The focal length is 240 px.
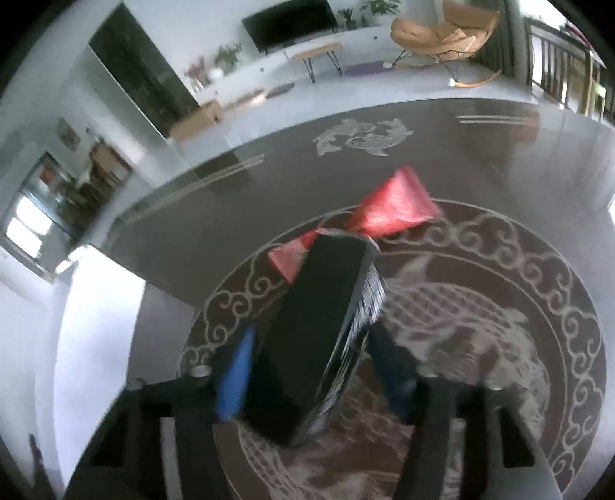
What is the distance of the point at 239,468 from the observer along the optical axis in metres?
0.12

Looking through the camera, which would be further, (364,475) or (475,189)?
(475,189)

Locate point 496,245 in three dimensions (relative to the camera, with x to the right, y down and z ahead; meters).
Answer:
(0.117, -0.021, 0.132)

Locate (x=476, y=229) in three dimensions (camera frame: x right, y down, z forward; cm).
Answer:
(10.7, -3.3, 14.2)

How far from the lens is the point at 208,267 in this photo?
198mm

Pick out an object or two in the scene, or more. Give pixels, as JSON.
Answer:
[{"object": "bench", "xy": [318, 50]}, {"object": "black box", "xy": [319, 339]}]

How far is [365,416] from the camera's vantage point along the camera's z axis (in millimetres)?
118

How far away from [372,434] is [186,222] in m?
0.29

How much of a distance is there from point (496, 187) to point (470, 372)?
0.15 m

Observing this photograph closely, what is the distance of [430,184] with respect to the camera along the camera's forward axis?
0.17m

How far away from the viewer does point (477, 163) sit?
16.8 cm

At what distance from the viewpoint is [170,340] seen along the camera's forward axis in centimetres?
17.2

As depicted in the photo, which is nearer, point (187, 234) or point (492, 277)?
point (492, 277)

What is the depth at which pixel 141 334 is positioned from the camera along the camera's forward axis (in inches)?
7.32

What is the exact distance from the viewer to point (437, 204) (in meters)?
0.16

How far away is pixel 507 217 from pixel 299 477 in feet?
0.76

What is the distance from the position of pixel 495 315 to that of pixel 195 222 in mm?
299

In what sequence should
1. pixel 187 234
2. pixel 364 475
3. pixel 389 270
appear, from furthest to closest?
pixel 187 234 → pixel 389 270 → pixel 364 475
